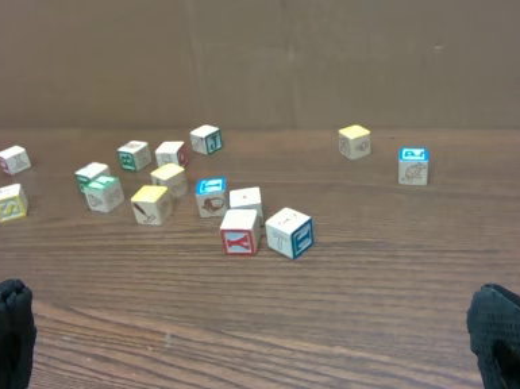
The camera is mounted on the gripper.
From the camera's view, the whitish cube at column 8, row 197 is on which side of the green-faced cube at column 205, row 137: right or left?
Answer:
Left
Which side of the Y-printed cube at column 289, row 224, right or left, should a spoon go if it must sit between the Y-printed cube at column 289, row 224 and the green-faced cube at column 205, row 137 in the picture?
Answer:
Left
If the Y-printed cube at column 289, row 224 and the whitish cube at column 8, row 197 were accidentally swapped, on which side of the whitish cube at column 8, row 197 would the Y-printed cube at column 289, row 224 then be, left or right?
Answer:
Left
